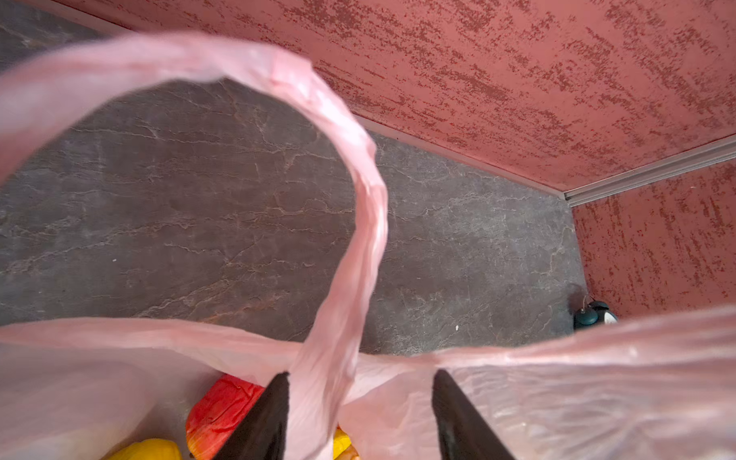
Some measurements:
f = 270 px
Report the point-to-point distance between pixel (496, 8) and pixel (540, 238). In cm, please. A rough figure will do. 46 centimeters
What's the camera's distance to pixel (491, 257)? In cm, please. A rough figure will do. 51 centimeters
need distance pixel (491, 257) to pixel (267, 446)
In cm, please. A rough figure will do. 50 centimeters
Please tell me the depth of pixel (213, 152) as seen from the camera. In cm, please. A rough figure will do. 30 centimeters
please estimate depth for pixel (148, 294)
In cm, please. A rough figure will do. 24 centimeters
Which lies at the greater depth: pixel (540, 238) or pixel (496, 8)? pixel (540, 238)
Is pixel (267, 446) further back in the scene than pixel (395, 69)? no
